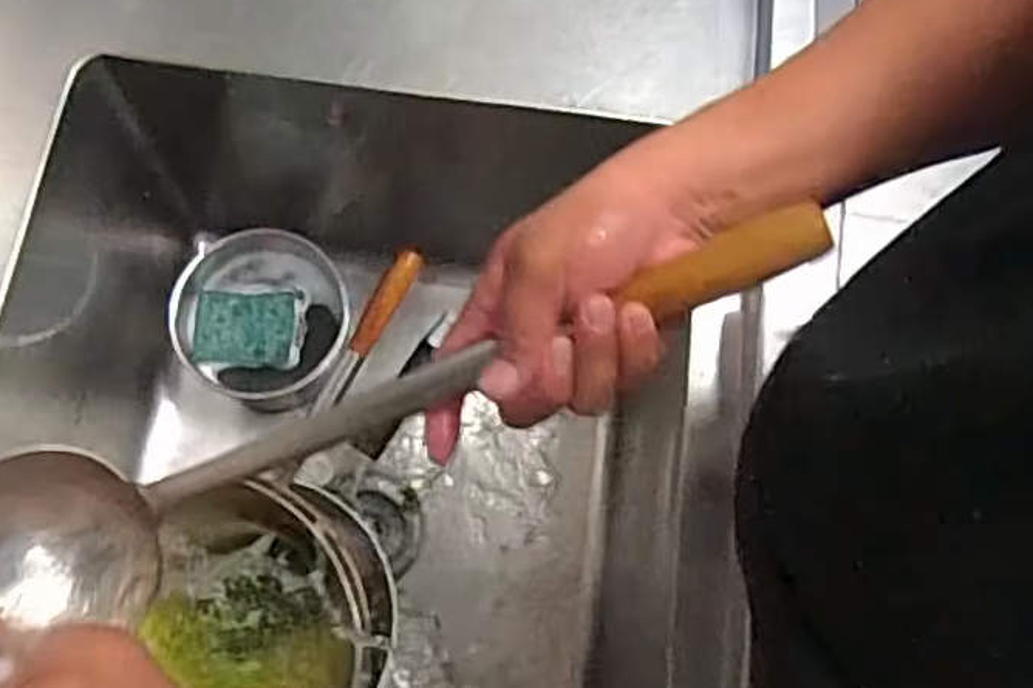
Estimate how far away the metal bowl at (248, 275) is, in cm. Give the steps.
Edge pixels: (166, 321), (352, 321)
Actual size ~ 19.2 cm
Size in pixels = 352 - 166 = 186 px
Focal length ~ 960 px
Distance = focal length * actual size / size in pixels = 960 * 19.2 / 186 = 99.1 cm
